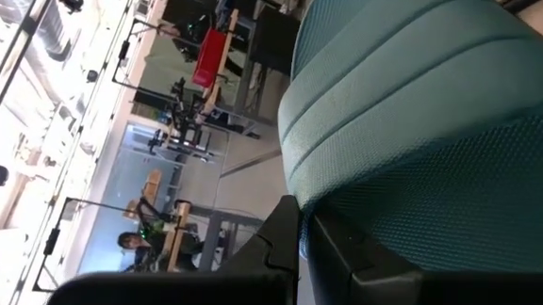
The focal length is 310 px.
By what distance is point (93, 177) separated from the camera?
405.6 cm

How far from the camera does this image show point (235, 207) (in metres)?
3.974

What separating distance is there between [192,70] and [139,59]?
2.093ft

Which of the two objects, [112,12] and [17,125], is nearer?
[17,125]

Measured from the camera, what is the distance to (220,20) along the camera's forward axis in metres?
3.671

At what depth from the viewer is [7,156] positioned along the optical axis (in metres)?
3.591

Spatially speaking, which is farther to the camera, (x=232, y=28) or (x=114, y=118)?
(x=114, y=118)

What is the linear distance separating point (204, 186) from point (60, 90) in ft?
7.410

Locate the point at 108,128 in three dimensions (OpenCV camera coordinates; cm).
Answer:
(-221.2, -32.5, 419.5)

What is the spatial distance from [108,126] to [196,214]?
2172mm

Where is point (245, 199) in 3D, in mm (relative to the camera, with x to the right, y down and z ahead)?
(-313, 568, 3713)

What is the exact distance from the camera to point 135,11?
410.7 centimetres

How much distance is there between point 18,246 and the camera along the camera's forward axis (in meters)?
3.647

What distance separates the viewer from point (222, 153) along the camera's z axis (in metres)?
4.858

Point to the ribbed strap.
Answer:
(419, 128)

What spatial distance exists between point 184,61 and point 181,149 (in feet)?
4.311

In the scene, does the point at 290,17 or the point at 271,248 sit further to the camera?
the point at 290,17

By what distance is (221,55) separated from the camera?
3407 millimetres
